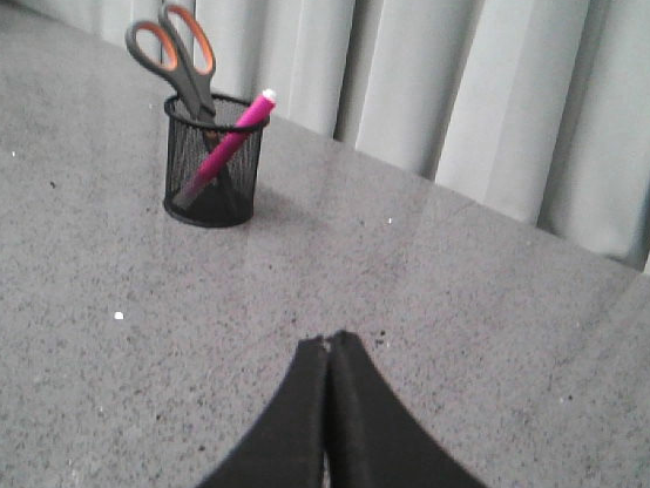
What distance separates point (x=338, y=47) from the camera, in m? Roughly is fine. 0.72
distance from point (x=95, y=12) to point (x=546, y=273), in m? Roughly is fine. 0.86
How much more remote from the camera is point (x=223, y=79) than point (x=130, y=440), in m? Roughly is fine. 0.53
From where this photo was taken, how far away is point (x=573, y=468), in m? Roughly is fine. 0.35
